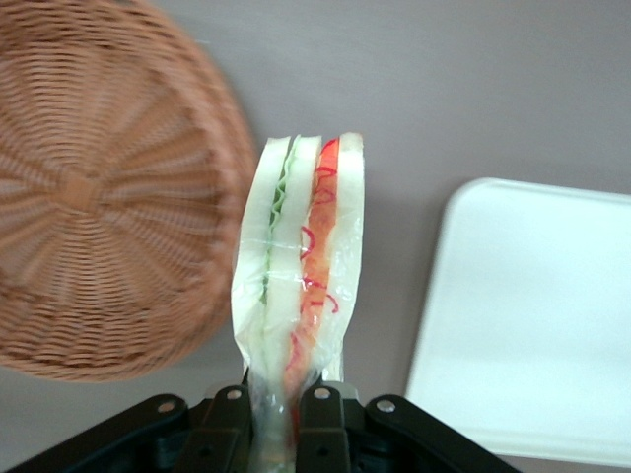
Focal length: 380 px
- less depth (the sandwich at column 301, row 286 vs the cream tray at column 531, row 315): The sandwich.
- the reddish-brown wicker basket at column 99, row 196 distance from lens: 12 inches.
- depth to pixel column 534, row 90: 12 inches.
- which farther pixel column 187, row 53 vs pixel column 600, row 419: Pixel column 600, row 419.
